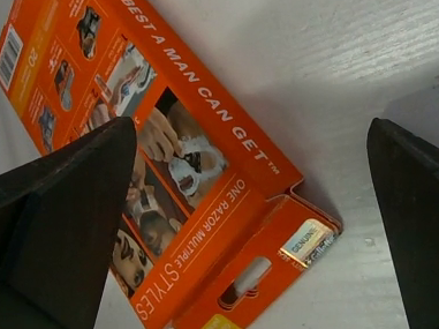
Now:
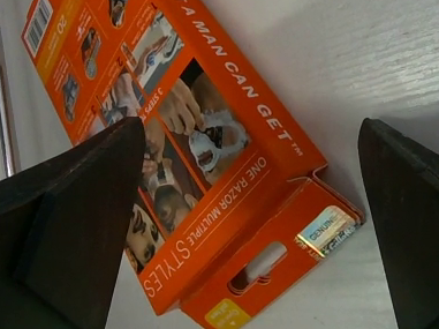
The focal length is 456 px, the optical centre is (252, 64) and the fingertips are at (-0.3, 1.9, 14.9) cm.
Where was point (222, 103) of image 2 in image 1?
[198, 129]
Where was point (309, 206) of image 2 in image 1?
[289, 220]
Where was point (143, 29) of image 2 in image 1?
[115, 60]
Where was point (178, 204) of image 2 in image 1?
[163, 229]
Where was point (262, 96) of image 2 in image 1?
[236, 118]
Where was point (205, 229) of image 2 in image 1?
[192, 251]
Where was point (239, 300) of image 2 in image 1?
[229, 315]
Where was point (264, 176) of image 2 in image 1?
[244, 197]
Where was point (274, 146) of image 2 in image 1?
[252, 166]
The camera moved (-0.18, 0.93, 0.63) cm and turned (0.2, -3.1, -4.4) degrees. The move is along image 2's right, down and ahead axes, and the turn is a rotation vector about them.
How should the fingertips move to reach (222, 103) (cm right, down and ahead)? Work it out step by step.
In image 1: (198, 129)
Lens distortion: small
With the camera's turn undone = (198, 129) rotated by (-0.2, 3.1, 4.4) degrees = (218, 127)
Shift in y = 127 − 103 = 24 px
Pixels from centre = 127 − 64 = 63 px
Depth = (focal length × move down − pixels from centre × move ahead) / shift = (456 × 0.93 − 63 × 0.63) / 24 = (424.08 − 39.69) / 24 = 384.39 / 24 = 16.0 cm
Right of the camera = (x − centre x) × depth / focal length = (222 − 252) × 16.0 / 456 = -1.1 cm
Down from the camera = (y − centre y) × depth / focal length = (103 − 64) × 16.0 / 456 = 1.4 cm
From the fingertips = (right, down, depth) − fingertips = (-1.1, 1.4, 16.0) − (-0.3, 1.9, 14.9) = (-0.8, -0.5, 1.1) cm
Is that point where the fingertips would close? maybe
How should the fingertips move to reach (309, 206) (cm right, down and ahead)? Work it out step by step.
In image 1: (289, 220)
Lens distortion: small
With the camera's turn undone = (289, 220) rotated by (-0.2, 3.1, 4.4) degrees = (302, 226)
Shift in y = 226 − 206 = 20 px
Pixels from centre = 226 − 64 = 162 px
Depth = (focal length × move down − pixels from centre × move ahead) / shift = (456 × 0.93 − 162 × 0.63) / 20 = (424.08 − 102.06) / 20 = 322.02 / 20 = 16.1 cm
Right of the camera = (x − centre x) × depth / focal length = (309 − 252) × 16.1 / 456 = 2.0 cm
Down from the camera = (y − centre y) × depth / focal length = (206 − 64) × 16.1 / 456 = 5.0 cm
From the fingertips = (right, down, depth) − fingertips = (2.0, 5.0, 16.1) − (-0.3, 1.9, 14.9) = (2.3, 3.1, 1.2) cm
Is that point where the fingertips would close? no
